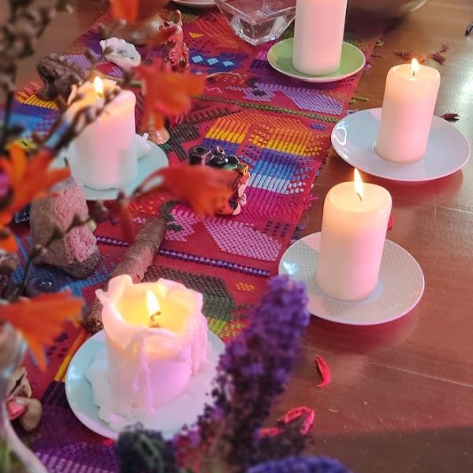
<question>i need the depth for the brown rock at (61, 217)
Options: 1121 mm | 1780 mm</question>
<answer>1121 mm</answer>
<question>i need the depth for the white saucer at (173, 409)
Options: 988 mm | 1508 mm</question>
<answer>988 mm</answer>
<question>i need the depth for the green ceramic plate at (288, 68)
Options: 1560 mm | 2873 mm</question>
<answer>1560 mm</answer>
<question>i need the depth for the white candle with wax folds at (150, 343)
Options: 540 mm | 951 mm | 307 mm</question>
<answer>951 mm</answer>
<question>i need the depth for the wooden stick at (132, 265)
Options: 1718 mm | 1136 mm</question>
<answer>1136 mm</answer>
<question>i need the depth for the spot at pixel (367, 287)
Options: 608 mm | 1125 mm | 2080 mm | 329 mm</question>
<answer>1125 mm</answer>
